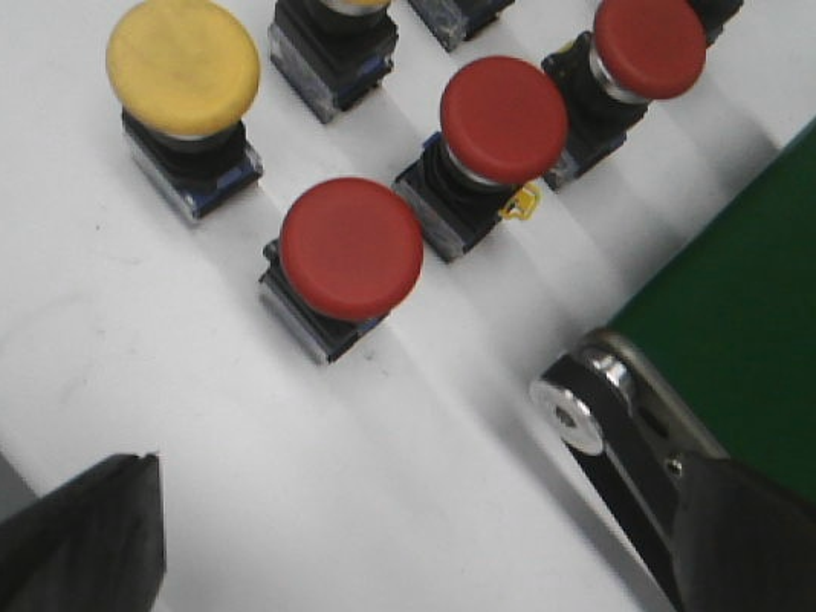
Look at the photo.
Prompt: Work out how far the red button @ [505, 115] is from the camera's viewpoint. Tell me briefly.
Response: Depth: 213 mm.

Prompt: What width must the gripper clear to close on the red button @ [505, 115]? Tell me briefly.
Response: 37 mm or so.

